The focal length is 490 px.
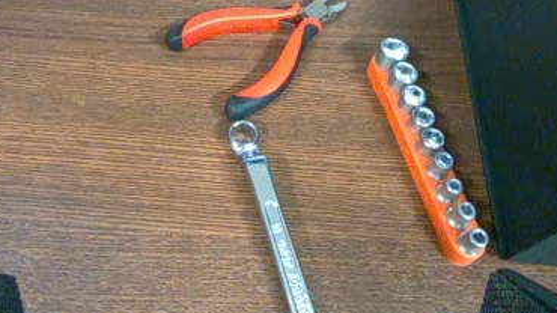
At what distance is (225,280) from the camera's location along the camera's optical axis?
0.216m

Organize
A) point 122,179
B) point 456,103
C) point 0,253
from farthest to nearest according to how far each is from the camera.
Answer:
point 456,103
point 122,179
point 0,253

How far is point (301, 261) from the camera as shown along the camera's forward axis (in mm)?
225

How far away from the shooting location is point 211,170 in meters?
0.240

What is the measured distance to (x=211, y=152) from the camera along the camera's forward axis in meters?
0.244

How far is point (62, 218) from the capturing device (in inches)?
8.58

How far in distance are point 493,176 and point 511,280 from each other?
0.178m

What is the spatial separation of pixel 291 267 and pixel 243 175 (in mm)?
53

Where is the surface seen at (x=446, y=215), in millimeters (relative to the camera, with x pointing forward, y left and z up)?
(231, -77, -27)

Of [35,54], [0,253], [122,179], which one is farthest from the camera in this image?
[35,54]

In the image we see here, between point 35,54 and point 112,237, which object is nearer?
point 112,237

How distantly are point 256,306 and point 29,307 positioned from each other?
0.308 feet

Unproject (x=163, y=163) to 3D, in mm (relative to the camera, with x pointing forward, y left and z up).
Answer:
(238, 57, -3)

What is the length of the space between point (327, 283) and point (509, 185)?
10.0 cm

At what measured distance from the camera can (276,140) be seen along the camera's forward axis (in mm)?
253

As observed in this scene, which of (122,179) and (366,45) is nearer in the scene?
(122,179)

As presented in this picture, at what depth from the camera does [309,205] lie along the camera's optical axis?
9.38 inches

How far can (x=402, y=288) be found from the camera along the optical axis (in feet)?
0.739

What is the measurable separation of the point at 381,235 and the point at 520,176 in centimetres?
6.9

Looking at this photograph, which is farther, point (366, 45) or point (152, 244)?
point (366, 45)

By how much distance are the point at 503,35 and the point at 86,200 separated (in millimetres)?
229

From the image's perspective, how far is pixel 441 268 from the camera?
0.232m

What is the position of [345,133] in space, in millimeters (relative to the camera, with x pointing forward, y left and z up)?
(261, -35, 13)
